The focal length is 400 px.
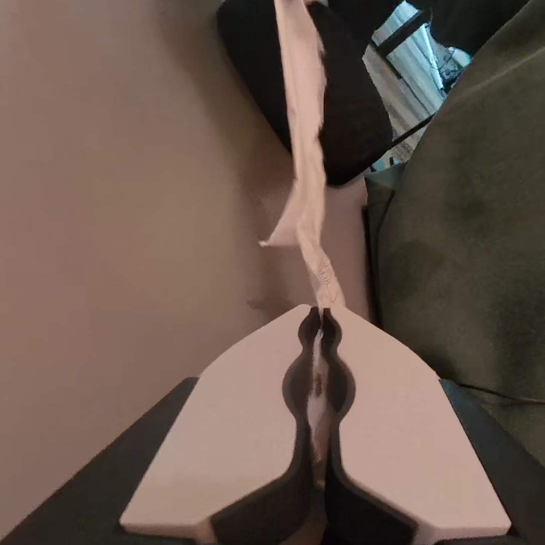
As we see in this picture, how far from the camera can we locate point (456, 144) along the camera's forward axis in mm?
254

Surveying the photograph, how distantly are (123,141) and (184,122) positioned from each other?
0.041 meters

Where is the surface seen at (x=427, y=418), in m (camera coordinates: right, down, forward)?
(0.033, 0.031, 0.077)

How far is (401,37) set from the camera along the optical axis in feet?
10.731

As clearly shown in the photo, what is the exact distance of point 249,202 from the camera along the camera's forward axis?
0.219 meters

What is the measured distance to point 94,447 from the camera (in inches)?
4.65

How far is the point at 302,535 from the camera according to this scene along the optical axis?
14.9 cm

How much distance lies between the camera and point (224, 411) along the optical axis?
8.3cm

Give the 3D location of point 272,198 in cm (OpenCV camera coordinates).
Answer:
(0.2, -3.8, 23.5)

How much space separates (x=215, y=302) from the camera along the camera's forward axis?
0.175 m

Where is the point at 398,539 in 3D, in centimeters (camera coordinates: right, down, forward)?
(2.0, 4.4, 5.7)

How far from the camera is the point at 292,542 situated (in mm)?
144

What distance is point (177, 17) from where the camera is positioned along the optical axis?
242 mm
